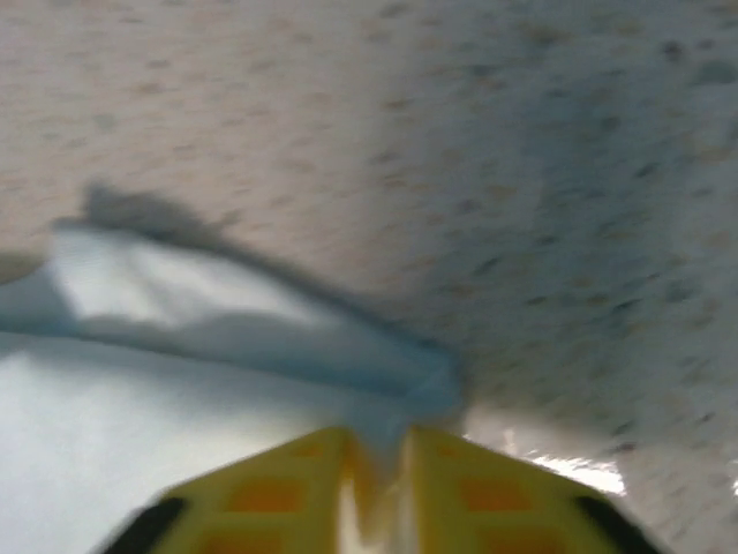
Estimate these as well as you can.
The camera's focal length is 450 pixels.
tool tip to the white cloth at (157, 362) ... 7.1 centimetres
